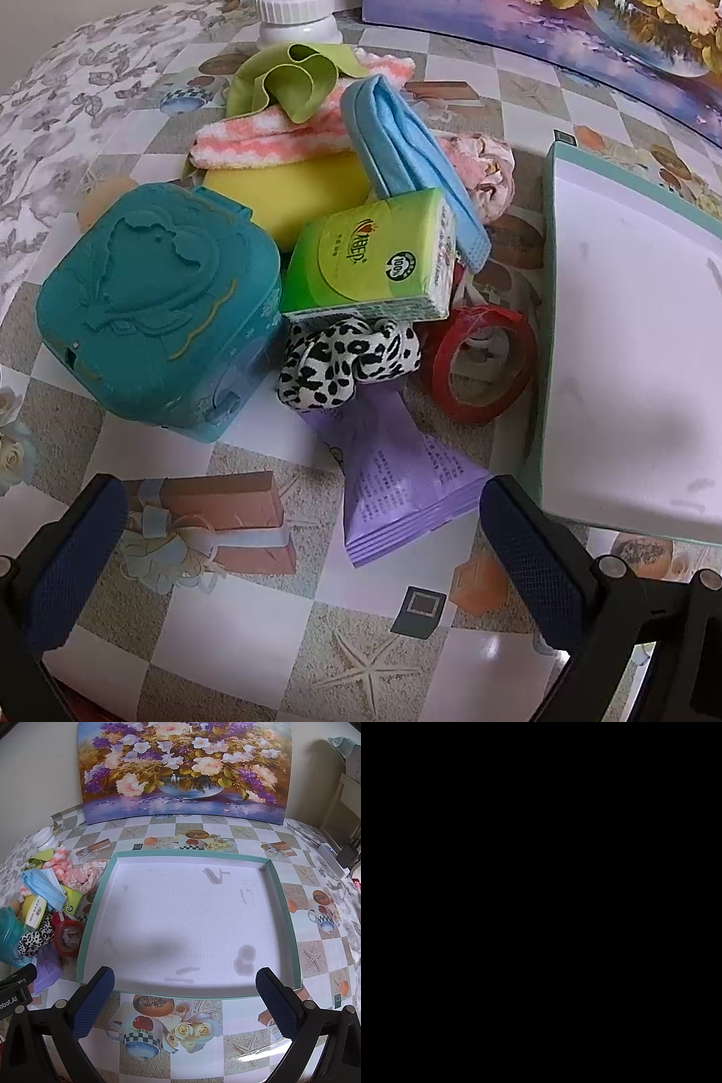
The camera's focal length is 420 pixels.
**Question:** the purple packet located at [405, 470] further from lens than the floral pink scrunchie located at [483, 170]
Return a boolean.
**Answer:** False

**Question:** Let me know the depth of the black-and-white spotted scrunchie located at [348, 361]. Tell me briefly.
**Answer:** It's about 132 mm away.

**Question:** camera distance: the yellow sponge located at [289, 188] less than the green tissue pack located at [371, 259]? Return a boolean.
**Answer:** False

